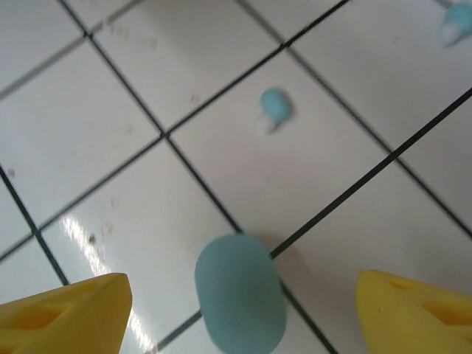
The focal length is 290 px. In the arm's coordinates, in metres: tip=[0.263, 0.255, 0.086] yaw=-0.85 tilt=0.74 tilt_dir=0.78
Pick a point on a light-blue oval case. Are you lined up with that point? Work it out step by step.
Light-blue oval case: pixel (237, 278)
Spot straight below the gripper: (248, 278)
Offset right in the image ≈ -0.006 m
Offset up in the image ≈ 0.001 m
Image right, in the arm's axes = (cos(yaw), sin(yaw)) = (cos(-0.85), sin(-0.85)) = (0.660, -0.751)
Image up, in the arm's axes = (-sin(yaw), cos(yaw)) = (0.751, 0.660)
Move = offset right × image right + offset up × image up = -0.006 × (0.660, -0.751) + 0.001 × (0.751, 0.660) = (-0.003, 0.005) m
Target = tip + move = (0.263, 0.255) + (-0.003, 0.005) = (0.260, 0.260) m
Distance to move = √((-0.003)² + 0.005²) = 0.006 m
Lined up (within 0.02 m)? 0.006 < 0.02, so yes
